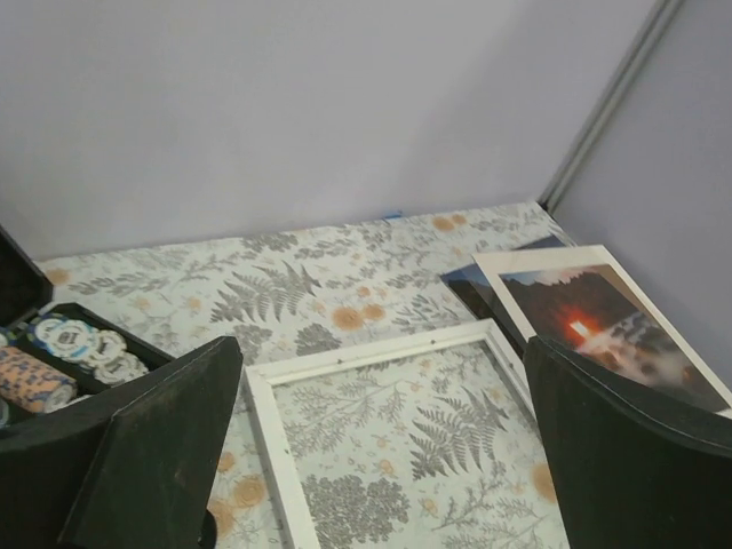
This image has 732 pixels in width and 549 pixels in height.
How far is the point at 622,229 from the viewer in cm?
88.8

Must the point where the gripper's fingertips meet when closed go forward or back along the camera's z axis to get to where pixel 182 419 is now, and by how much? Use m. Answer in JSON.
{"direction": "back", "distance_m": 0.041}

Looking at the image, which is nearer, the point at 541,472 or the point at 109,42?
the point at 109,42

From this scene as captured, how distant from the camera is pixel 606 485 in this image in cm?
9.2

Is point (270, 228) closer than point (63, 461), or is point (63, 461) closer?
point (63, 461)

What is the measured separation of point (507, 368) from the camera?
0.635m

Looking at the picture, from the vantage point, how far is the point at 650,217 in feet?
2.749

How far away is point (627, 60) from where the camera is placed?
31.57 inches

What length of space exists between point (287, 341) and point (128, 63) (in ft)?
1.116

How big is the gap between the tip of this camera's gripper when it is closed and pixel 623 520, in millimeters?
80

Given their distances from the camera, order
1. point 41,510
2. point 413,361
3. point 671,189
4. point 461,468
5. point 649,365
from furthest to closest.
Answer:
1. point 671,189
2. point 649,365
3. point 413,361
4. point 461,468
5. point 41,510

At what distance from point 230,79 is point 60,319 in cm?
30.6

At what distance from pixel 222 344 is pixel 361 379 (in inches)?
18.51

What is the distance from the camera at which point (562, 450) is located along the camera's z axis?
0.378ft

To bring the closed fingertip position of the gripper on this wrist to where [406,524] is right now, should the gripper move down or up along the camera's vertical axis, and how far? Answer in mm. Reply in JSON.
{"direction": "down", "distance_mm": 229}

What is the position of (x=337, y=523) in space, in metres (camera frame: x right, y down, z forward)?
(-0.026, 0.240, 0.471)

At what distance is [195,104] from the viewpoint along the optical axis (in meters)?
0.554

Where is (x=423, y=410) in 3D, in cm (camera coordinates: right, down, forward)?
(6.9, 16.1, 58.0)

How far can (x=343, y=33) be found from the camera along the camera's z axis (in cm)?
56.8

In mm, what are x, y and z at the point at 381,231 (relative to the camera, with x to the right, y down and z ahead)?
(26, -69, 799)

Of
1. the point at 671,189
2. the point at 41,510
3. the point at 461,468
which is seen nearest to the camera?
the point at 41,510

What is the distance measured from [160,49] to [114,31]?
0.041 metres

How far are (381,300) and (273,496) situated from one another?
302 mm

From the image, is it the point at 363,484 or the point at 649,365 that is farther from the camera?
the point at 649,365

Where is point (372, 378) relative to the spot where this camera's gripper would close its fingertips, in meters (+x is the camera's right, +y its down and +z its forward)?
(0.003, 0.106, 0.449)

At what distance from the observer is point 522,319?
0.725 m

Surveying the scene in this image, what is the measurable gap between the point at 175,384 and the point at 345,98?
0.582m
